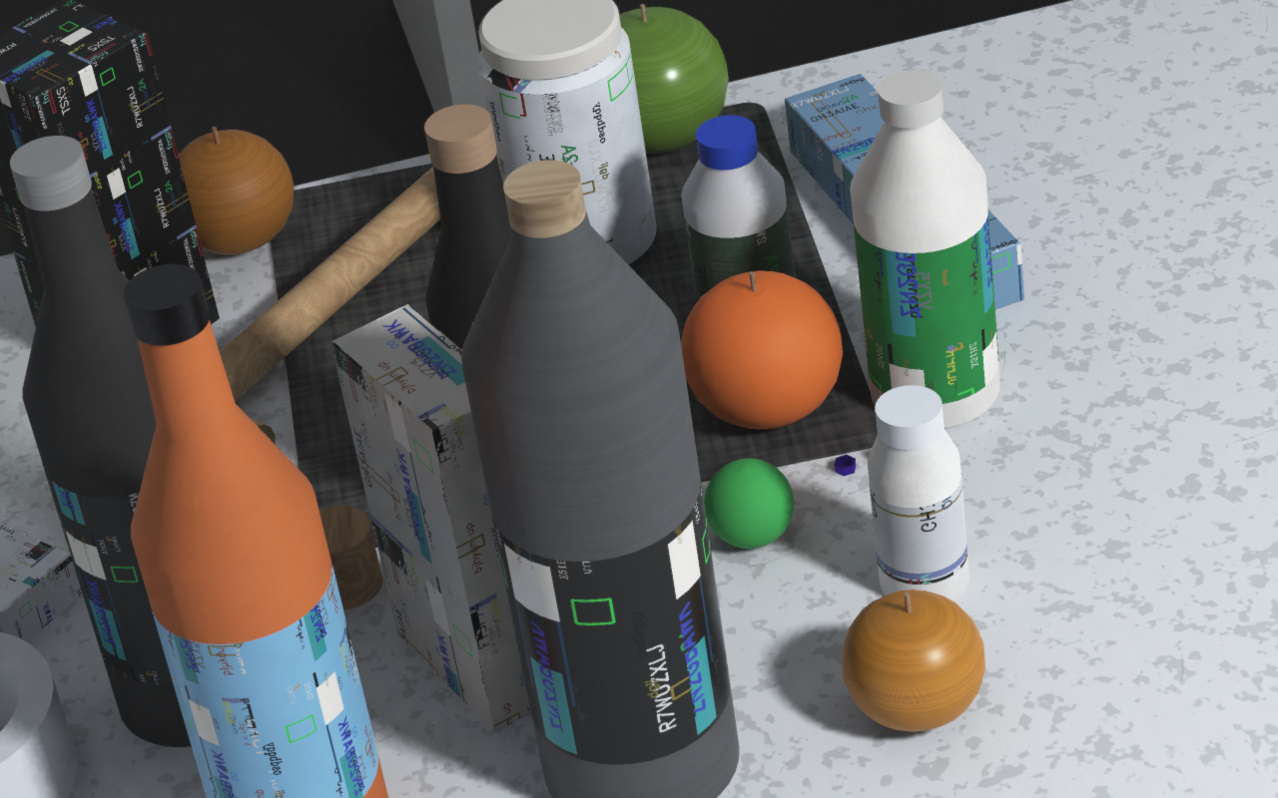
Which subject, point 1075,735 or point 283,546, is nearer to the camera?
point 283,546

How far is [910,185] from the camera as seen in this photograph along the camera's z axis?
1488 mm

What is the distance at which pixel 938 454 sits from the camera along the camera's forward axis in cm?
142.1

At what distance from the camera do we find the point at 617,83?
1639mm

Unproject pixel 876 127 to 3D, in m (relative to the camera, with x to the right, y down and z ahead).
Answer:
(0.129, -0.148, 1.720)

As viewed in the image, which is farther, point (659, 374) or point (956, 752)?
point (956, 752)

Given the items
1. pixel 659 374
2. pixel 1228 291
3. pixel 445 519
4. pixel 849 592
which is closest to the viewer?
pixel 659 374

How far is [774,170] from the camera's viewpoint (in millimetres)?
1608

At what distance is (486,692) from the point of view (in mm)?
1419

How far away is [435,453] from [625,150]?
369mm

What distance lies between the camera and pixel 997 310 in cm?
163.8

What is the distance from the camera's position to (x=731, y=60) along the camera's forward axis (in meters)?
3.222

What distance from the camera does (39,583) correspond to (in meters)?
1.520

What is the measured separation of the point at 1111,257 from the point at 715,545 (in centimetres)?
29.3

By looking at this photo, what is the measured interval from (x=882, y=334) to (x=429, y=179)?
12.86 inches

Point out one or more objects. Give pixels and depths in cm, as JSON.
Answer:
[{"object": "nut", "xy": [843, 468], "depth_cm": 154.5}]

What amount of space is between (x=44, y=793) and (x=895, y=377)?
45.5 centimetres

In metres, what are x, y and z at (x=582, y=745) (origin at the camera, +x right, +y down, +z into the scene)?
(-0.024, 0.148, 1.351)
